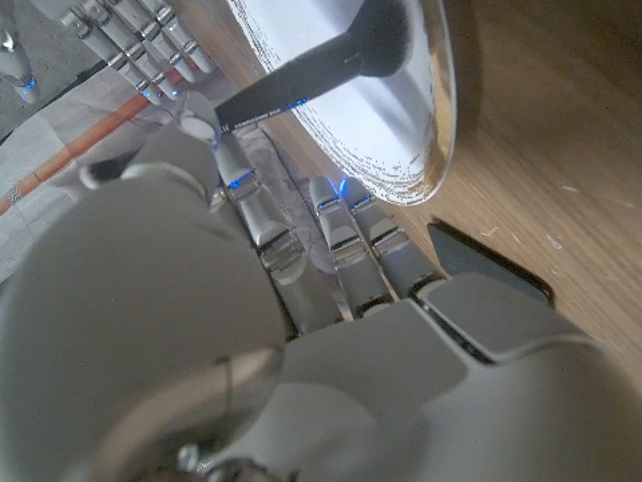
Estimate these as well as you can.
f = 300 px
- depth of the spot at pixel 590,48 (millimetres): 83
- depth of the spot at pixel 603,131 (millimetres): 93
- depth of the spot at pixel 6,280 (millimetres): 664
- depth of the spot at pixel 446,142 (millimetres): 139
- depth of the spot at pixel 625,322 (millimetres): 136
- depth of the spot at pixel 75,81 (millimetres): 738
